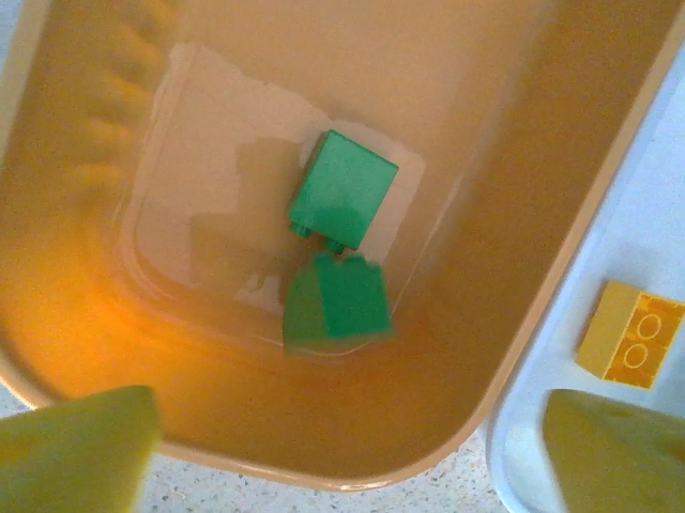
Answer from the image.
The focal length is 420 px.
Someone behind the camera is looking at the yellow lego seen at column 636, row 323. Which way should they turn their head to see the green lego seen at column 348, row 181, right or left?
left
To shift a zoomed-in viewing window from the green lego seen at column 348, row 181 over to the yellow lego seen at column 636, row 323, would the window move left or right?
right
